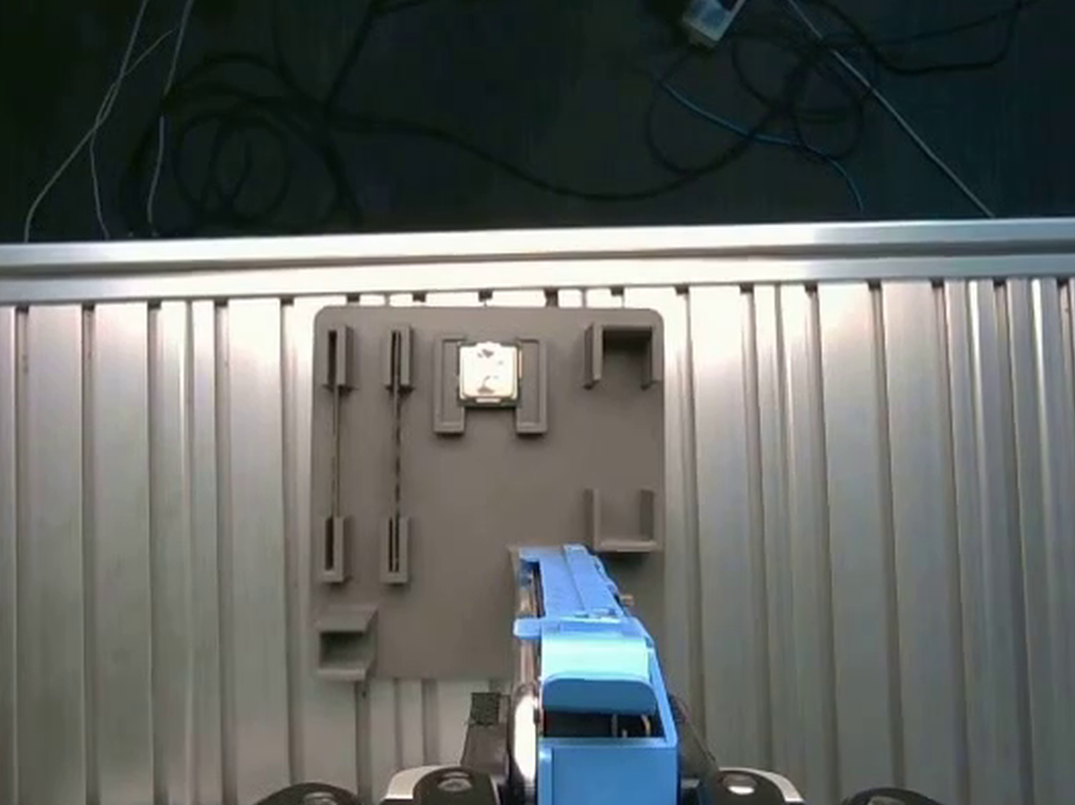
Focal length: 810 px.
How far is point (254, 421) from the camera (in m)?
0.481
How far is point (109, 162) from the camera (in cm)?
129.6
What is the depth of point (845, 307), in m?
0.490
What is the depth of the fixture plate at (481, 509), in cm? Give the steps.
Physical size ≈ 20.1 cm
Edge pixels: (312, 494), (663, 497)
Size in pixels = √((663 - 312)² + (497 - 494)²) = 351 px
Distance from the camera = focal length × physical size / size in pixels = 810 × 20.1 / 351 = 46.4 cm
